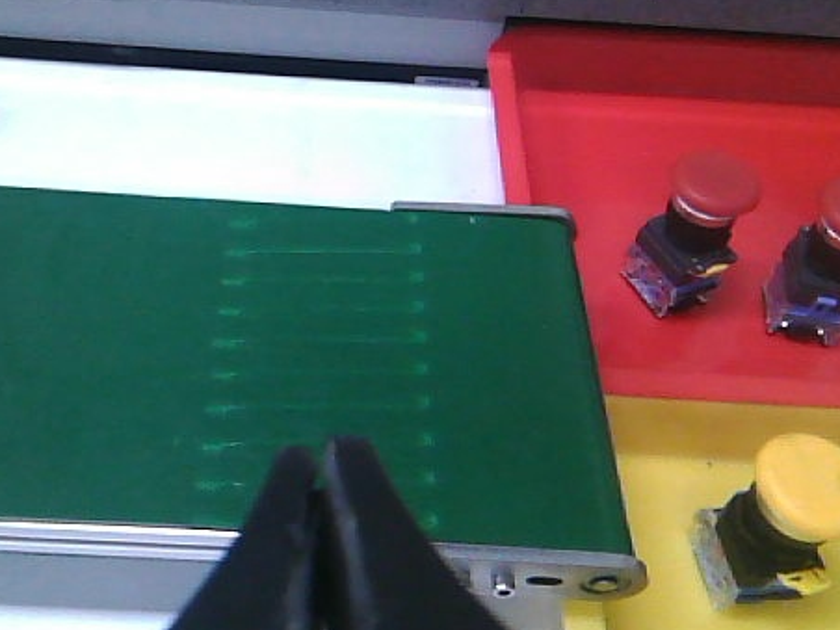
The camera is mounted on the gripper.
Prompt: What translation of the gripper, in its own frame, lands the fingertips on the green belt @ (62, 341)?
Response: 9.8 centimeters left; 7.5 centimeters down; 21.0 centimeters forward

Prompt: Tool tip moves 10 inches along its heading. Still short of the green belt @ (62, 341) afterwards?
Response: nope

